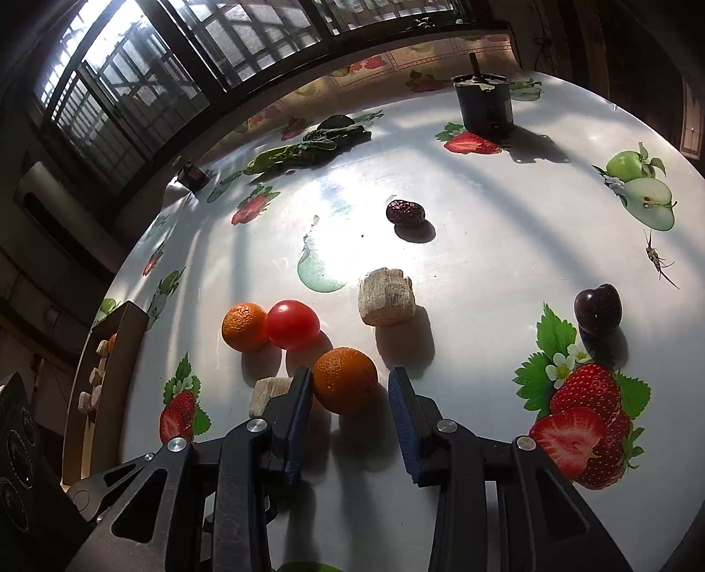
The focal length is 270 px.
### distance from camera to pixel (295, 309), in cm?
14.8 cm

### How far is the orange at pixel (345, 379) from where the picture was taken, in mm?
111 mm

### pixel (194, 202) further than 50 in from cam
No

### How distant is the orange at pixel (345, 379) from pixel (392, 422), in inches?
1.3 in

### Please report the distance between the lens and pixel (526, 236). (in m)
0.137 m

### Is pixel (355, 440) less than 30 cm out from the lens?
Yes

